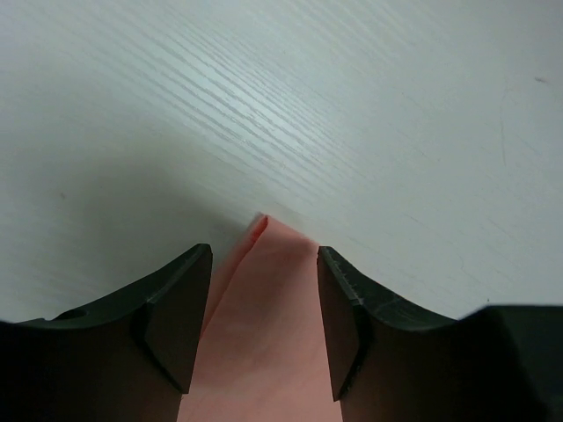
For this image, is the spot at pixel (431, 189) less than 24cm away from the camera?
yes
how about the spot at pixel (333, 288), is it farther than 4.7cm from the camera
yes
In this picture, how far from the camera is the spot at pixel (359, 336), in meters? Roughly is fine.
0.07m
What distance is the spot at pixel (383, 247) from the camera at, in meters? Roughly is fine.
0.18m
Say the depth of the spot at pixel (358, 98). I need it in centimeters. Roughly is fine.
16cm
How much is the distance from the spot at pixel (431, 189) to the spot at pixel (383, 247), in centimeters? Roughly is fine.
4cm
